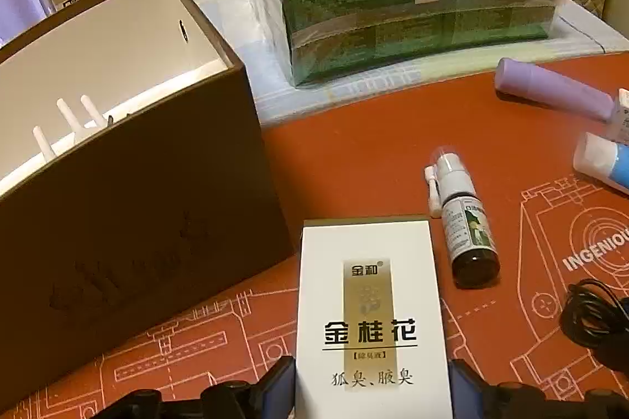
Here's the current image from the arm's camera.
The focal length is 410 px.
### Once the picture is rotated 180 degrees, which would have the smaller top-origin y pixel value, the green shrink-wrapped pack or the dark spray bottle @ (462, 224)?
The dark spray bottle.

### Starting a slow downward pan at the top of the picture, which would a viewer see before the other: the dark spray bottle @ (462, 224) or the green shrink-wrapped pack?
The green shrink-wrapped pack.

